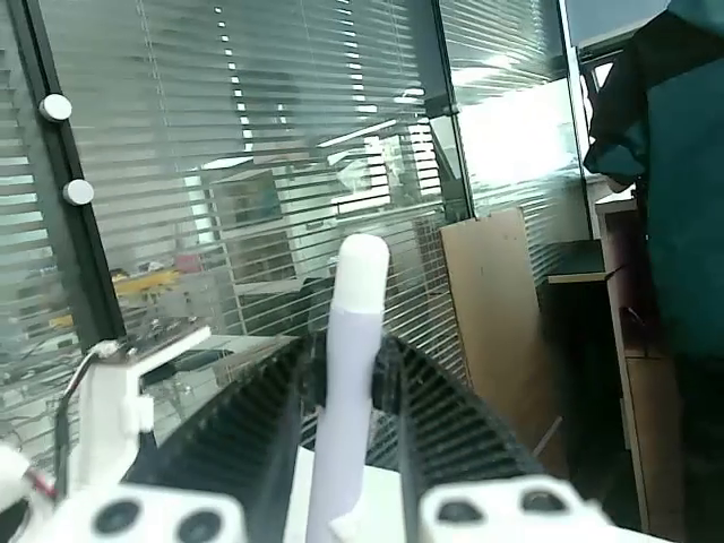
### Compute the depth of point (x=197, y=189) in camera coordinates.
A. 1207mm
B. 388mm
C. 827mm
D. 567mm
C

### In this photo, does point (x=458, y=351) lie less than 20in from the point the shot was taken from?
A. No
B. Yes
A

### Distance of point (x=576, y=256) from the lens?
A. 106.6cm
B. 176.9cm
B

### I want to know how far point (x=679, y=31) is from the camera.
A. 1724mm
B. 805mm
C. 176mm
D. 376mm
B

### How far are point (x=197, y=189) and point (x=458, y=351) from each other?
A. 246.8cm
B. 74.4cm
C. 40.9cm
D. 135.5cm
B

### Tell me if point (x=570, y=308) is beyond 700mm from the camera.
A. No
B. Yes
B

